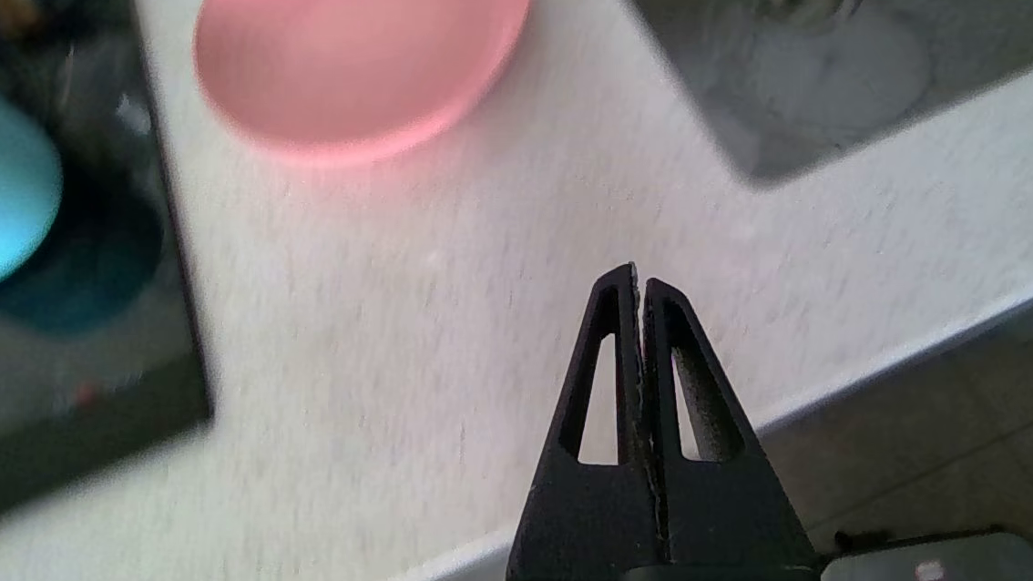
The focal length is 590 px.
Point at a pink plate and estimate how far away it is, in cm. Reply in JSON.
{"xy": [362, 64], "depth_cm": 35.0}
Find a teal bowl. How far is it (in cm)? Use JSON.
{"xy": [21, 190], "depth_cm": 30.3}
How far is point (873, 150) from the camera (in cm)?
29.8
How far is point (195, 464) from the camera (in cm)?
28.5
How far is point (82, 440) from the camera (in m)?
0.291
